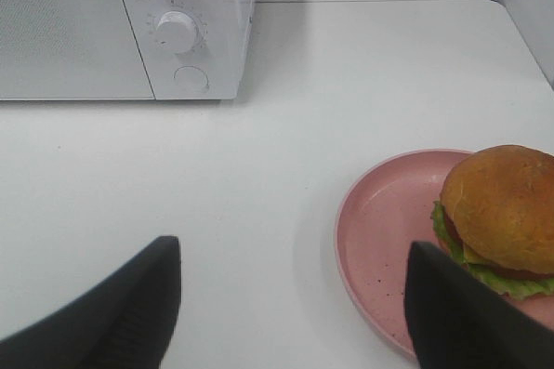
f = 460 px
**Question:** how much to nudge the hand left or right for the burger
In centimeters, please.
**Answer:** Maybe 15.1 centimeters right.

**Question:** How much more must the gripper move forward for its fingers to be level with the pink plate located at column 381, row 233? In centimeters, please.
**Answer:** Estimated 25.0 centimeters.

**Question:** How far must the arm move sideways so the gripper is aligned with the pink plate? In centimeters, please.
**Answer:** Estimate: 7.9 centimeters right.

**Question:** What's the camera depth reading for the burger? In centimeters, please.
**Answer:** 31.5 centimeters or so.

